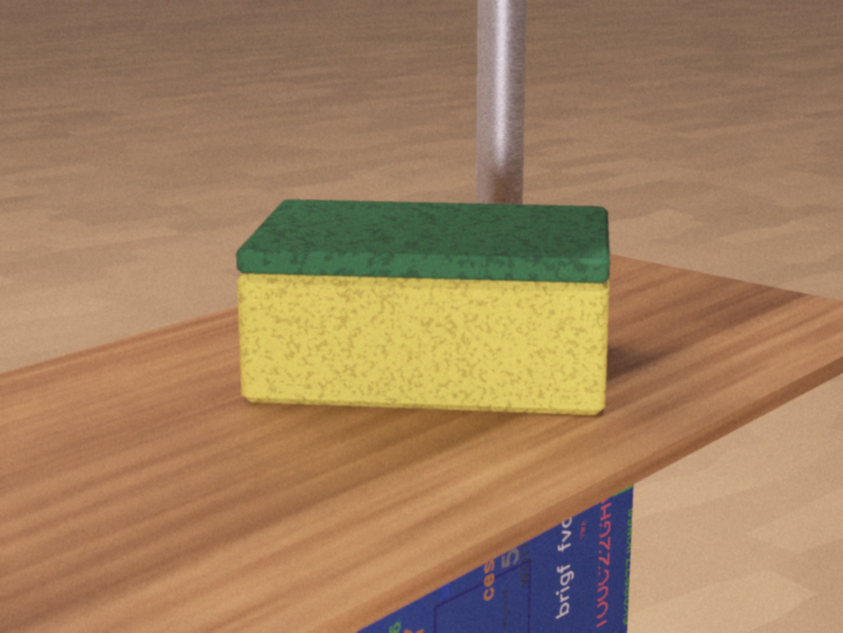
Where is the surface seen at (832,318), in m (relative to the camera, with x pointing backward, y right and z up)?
(-0.436, 0.120, -0.001)

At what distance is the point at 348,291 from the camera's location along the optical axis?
1.167 feet

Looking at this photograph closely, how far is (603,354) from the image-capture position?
13.96 inches

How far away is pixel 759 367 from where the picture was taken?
0.394m

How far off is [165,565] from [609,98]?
2.236 metres

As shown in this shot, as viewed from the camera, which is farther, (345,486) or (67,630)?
(345,486)

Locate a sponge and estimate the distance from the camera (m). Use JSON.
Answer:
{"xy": [426, 306], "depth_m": 0.355}

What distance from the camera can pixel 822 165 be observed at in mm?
1914

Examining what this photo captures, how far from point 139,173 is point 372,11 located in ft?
6.942

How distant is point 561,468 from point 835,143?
72.41 inches

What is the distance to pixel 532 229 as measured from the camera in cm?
37.6

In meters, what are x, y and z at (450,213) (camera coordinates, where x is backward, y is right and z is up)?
(-0.394, 0.008, 0.027)

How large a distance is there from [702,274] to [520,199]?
0.079 metres

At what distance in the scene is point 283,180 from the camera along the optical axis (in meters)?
1.831

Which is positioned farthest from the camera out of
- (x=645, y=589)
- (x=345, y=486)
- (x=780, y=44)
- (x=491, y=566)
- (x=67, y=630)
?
(x=780, y=44)

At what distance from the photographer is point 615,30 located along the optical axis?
3.440 m

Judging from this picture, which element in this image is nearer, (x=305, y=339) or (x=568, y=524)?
(x=305, y=339)

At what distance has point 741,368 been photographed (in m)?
0.393
